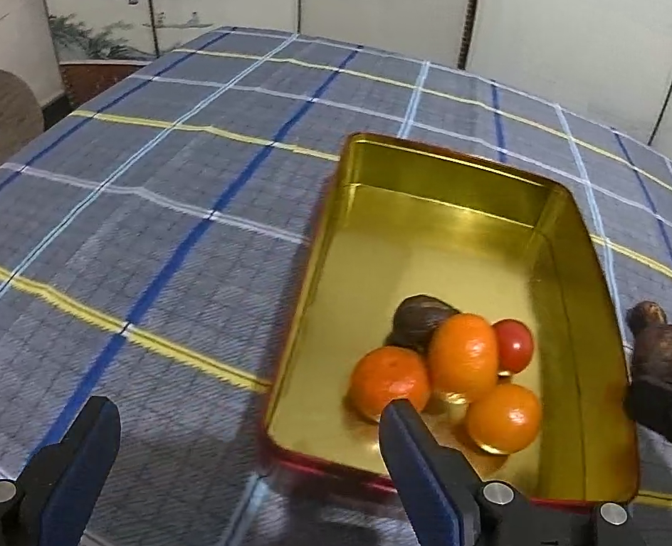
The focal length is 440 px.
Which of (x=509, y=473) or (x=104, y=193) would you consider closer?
(x=509, y=473)

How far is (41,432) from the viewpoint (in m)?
0.174

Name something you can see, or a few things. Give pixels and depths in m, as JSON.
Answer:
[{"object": "gold tin", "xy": [594, 260], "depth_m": 0.247}]

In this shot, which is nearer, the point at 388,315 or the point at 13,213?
the point at 388,315

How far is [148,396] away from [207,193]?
0.170 m

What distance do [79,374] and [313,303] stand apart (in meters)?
0.140

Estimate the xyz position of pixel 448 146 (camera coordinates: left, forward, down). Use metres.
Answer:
(-0.115, 0.413, -0.124)

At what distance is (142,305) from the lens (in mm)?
239

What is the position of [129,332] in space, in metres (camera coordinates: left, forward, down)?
(0.115, 0.225, 0.034)

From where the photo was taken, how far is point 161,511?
16.2cm

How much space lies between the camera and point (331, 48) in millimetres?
594

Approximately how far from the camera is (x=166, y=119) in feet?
1.301

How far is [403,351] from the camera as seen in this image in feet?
0.680

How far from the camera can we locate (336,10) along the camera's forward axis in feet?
3.252

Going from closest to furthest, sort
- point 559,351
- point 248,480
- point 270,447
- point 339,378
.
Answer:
point 270,447
point 248,480
point 339,378
point 559,351

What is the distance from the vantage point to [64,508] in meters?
0.062

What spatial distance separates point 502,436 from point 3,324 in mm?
288

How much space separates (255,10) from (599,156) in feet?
3.357
